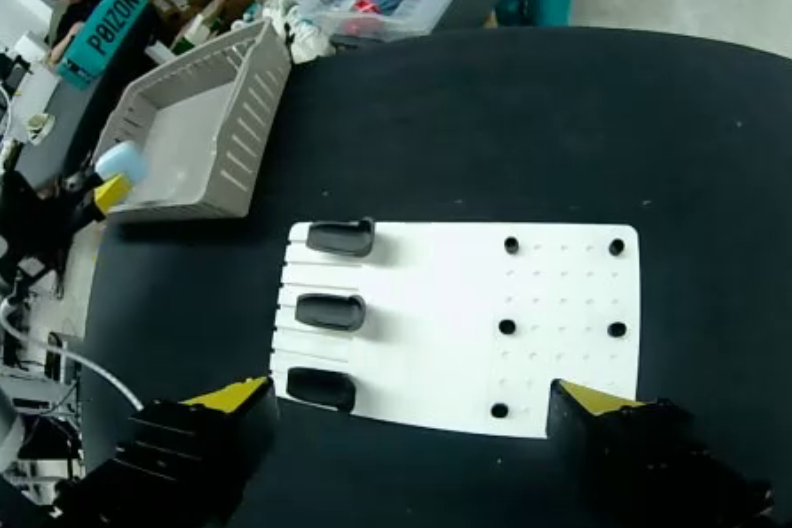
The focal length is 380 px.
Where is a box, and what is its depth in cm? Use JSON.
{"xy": [201, 121], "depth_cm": 46.1}
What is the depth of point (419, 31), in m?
0.52
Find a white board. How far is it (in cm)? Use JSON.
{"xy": [547, 290], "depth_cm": 25.9}
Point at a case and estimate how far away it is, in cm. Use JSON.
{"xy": [118, 164], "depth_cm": 27.2}
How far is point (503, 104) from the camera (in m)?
0.32
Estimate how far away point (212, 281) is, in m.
0.37
